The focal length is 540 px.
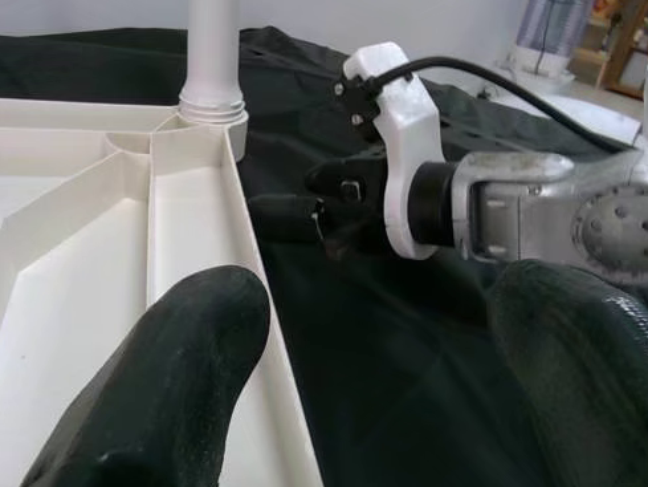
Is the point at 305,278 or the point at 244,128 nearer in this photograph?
the point at 305,278

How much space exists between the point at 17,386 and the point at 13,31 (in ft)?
1.389

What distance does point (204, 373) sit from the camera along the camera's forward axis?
0.070 meters

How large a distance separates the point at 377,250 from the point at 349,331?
60 mm

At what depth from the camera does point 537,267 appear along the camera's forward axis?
0.294 feet

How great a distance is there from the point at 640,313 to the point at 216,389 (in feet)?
0.192

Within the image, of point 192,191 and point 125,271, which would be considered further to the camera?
point 192,191

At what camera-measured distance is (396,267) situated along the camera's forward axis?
31.2 cm

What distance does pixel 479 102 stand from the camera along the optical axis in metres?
0.630

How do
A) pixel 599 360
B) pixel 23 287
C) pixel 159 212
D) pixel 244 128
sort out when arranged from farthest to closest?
pixel 244 128 > pixel 159 212 > pixel 23 287 > pixel 599 360

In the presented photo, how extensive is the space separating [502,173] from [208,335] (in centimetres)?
21.7

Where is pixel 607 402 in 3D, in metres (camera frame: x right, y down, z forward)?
(0.035, 0.020, 0.064)

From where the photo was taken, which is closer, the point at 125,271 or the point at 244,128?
the point at 125,271

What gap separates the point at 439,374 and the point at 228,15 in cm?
28.3

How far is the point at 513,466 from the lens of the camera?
0.208 m

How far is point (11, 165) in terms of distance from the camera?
32.1cm

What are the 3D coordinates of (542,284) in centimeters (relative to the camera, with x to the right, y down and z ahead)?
(3.5, 0.7, 8.4)

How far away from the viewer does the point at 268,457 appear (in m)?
0.180

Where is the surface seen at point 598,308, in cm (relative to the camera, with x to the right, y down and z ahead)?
(3.8, 0.9, 7.2)

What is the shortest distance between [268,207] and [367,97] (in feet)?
0.279

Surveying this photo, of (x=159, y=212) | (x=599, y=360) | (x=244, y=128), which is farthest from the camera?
(x=244, y=128)

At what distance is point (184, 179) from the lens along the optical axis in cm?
34.0

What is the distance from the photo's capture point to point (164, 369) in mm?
64
